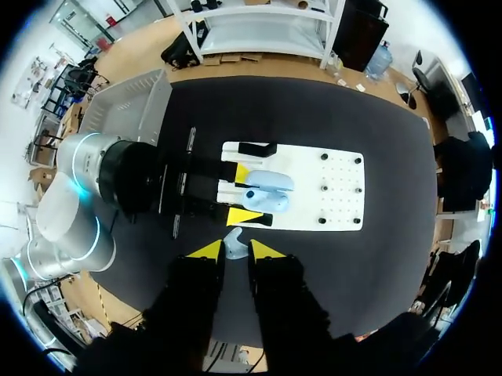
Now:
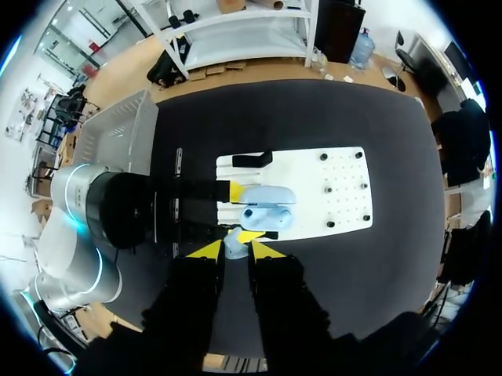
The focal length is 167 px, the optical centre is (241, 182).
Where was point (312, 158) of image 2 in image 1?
[313, 156]
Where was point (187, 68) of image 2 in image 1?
[203, 53]
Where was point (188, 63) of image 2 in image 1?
[204, 48]
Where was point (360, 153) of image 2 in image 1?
[359, 159]
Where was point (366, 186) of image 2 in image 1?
[361, 190]
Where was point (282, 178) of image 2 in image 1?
[283, 170]
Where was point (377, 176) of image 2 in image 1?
[373, 184]
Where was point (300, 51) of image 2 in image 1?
[317, 52]
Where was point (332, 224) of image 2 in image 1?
[324, 221]
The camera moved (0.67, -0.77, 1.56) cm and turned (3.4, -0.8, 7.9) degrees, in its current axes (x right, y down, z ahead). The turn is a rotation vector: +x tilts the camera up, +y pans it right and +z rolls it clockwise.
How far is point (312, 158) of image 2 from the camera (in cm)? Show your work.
In image 1: (313, 156)
Lens distortion: too large to triangulate
Estimated depth: about 28.1 cm
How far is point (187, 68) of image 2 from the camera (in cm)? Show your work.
In image 1: (203, 53)
Lens distortion: too large to triangulate
Estimated depth: about 118.7 cm
